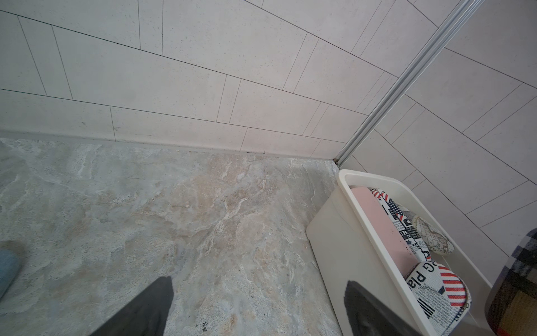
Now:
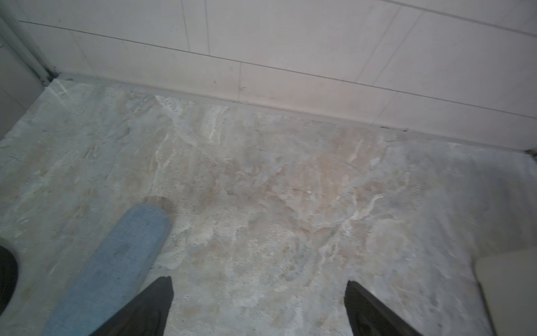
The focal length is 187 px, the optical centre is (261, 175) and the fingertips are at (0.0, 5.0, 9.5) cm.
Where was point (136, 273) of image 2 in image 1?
out of view
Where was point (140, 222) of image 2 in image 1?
out of view
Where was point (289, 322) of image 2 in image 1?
[169, 315]
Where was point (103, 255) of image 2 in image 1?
out of view
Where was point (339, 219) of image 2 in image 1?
[214, 222]
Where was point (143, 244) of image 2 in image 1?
out of view
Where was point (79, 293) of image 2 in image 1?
out of view
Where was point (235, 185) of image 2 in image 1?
[110, 212]
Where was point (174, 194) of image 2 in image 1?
[27, 234]
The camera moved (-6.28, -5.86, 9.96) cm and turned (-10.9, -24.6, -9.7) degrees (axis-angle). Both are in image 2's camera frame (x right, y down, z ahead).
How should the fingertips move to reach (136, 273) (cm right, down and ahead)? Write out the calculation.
In image 1: out of view, so can't triangulate
Depth by eye: about 21.4 cm
Right of the camera: about -14.2 cm
Down from the camera: about 10.3 cm
From the fingertips = (right, down, depth) - fingertips = (-14.2, 10.3, 21.4) - (0.0, 5.0, 9.5) = (-14.2, 5.3, 11.9) cm
Would the fingertips close on that exact spot? no
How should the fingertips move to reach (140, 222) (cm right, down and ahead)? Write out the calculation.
In image 1: out of view, so can't triangulate
Depth by eye: about 23.7 cm
Right of the camera: about -15.3 cm
Down from the camera: about 5.5 cm
From the fingertips = (right, down, depth) - fingertips = (-15.3, 5.5, 23.7) - (0.0, 5.0, 9.5) = (-15.3, 0.5, 14.2) cm
Would the fingertips close on that exact spot? no
